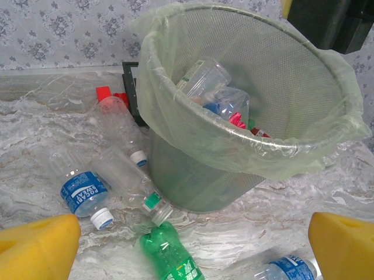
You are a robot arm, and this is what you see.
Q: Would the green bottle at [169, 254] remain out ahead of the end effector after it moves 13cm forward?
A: Yes
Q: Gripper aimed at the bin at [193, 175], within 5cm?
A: No
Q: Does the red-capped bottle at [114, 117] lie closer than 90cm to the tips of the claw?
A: Yes
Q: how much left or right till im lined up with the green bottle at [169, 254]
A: 3.4cm left
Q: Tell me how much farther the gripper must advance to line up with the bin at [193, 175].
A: 19.3cm
